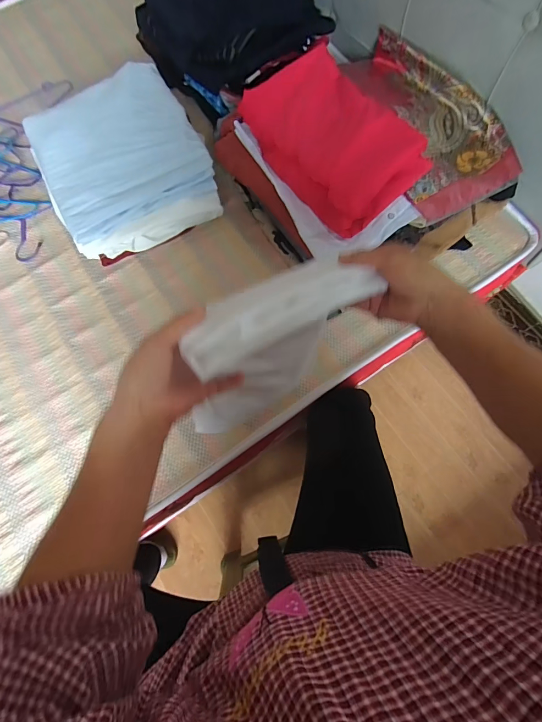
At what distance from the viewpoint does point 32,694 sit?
21.7 centimetres

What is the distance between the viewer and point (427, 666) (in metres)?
0.18

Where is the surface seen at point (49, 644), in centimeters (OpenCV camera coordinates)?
(-14.8, 19.0, 23.5)

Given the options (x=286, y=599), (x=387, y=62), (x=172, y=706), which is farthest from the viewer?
(x=387, y=62)

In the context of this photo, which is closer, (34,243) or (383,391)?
(34,243)

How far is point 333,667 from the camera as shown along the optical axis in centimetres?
20.3

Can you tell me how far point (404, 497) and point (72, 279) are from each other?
1.04 metres

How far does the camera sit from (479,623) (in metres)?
0.19

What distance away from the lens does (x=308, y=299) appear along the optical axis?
13.14 inches

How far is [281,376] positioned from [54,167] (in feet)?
1.99

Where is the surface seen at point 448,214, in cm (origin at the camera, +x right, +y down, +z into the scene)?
(32.0, -26.4, 63.1)

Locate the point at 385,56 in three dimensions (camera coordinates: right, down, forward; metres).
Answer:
(0.254, -0.675, 0.777)

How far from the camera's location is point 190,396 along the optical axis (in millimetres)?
331

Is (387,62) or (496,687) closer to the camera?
(496,687)

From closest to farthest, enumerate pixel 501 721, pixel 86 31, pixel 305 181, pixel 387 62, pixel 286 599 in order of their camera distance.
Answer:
pixel 501 721 < pixel 286 599 < pixel 305 181 < pixel 387 62 < pixel 86 31

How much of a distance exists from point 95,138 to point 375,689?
34.44 inches

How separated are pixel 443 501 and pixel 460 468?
10.7cm

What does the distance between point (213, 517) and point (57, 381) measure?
0.58m

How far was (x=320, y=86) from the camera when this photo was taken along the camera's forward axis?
2.298 feet

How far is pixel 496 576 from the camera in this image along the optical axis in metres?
0.22

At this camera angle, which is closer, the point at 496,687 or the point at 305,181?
the point at 496,687

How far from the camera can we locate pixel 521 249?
0.71m

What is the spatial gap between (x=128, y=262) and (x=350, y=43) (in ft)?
2.47
